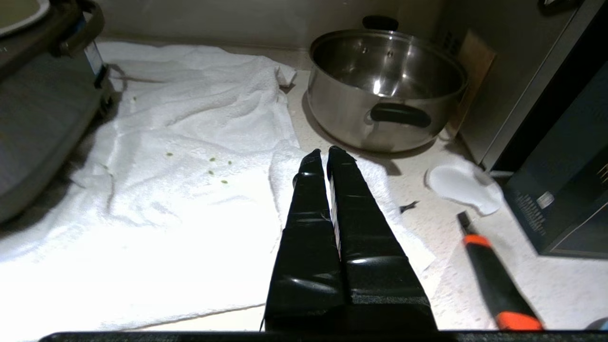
depth of the surface at 379,27
Measure in cm.
Answer: About 60.3cm
What's the z-distance of the surface at 104,65 from the camera in cm?
Answer: About 45.7cm
For this image, determine the depth of the surface at 146,26. Measure in cm.
Answer: About 64.2cm
Give me the range from the camera to the surface at 15,81. Measure in cm.
Answer: About 29.3cm
I need the actual distance from the surface at 153,150 to the surface at 146,26, not the on-screen one. Measure in cm.
Answer: About 37.0cm
Give me the range from the camera to the surface at 35,170. Measure in cm.
Answer: About 32.3cm
What's the distance to the surface at 153,150 from the camera position in cm?
Answer: About 43.4cm
Using depth, how far is the surface at 15,81 from the surface at 379,27 in cm?
Answer: About 56.3cm
